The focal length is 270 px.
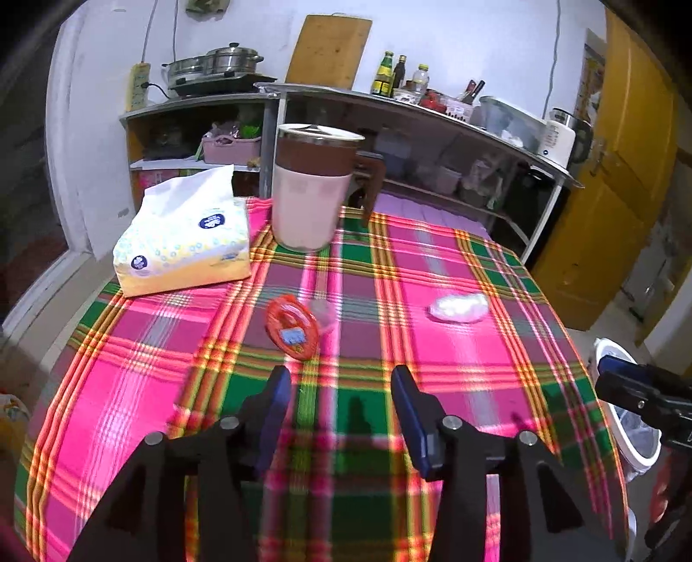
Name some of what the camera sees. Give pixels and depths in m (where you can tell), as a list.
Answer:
- yellow door (618,182)
- round red foil lid (292,326): 0.184 m

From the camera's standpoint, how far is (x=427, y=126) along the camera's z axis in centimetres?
98.2

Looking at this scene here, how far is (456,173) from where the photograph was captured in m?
0.986

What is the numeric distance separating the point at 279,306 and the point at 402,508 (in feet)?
0.519

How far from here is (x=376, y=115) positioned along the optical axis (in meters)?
0.923

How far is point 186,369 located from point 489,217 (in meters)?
1.392

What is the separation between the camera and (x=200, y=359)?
17.6cm

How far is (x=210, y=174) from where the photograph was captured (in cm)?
22.9

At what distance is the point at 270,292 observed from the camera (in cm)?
24.1

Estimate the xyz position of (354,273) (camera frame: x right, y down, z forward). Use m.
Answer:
(0.013, -0.032, 0.287)

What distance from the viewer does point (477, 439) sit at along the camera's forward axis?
0.067m

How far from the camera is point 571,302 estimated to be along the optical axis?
3.419ft

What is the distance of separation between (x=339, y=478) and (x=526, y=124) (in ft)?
4.164

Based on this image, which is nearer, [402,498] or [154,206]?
[402,498]

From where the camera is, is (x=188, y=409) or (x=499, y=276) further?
(x=499, y=276)

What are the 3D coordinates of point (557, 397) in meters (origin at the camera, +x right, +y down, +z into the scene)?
(0.227, 0.101, 0.200)

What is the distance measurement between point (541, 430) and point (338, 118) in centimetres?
115.8

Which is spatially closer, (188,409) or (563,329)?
(188,409)
